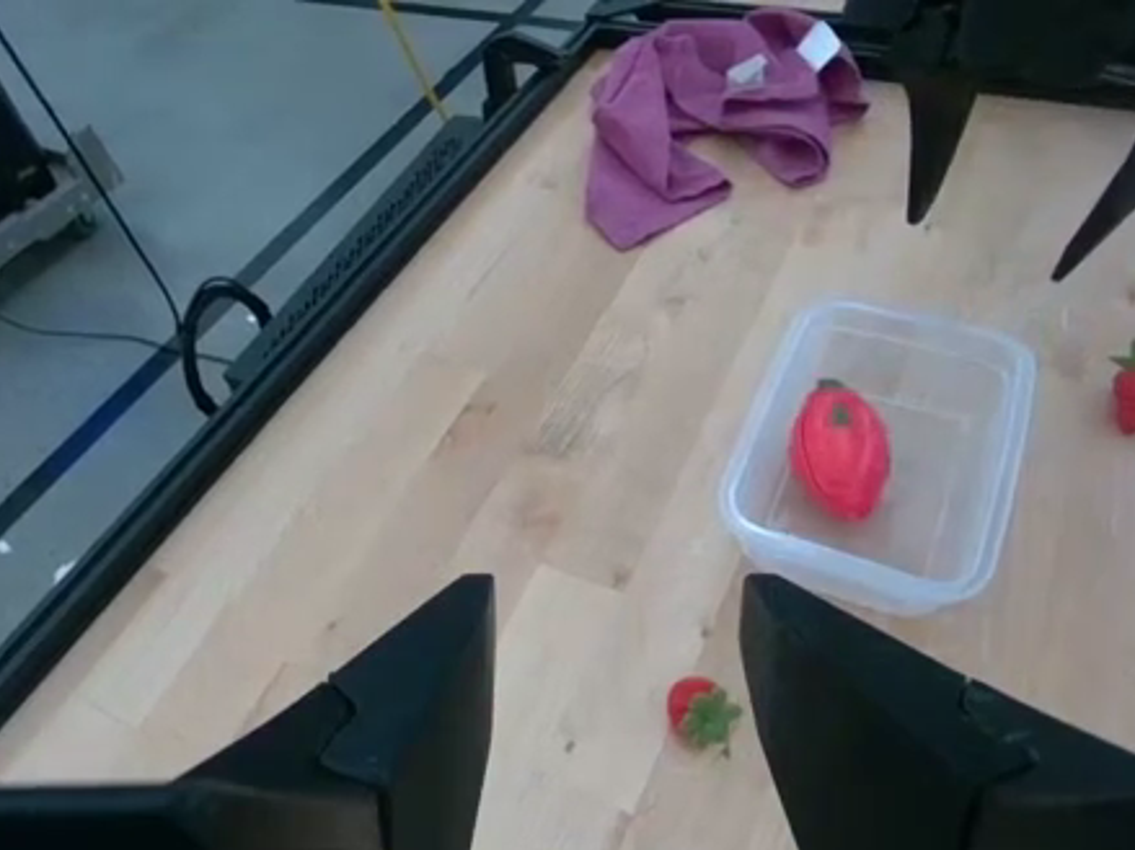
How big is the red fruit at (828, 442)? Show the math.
True size ≈ 5.4 cm
Edges: (798, 419), (885, 485)
Size in the image = sqrt((885 - 798)^2 + (485 - 419)^2) = 109 px
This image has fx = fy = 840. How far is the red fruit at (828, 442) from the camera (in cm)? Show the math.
Depth = focal length * true size / size in the image = 840 * 5.4 / 109 = 41.6 cm
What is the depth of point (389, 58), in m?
2.638
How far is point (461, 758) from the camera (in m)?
0.082
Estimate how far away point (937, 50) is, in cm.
33.1
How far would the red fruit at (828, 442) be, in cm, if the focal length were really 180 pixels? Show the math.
Depth = focal length * true size / size in the image = 180 * 5.4 / 109 = 8.9 cm
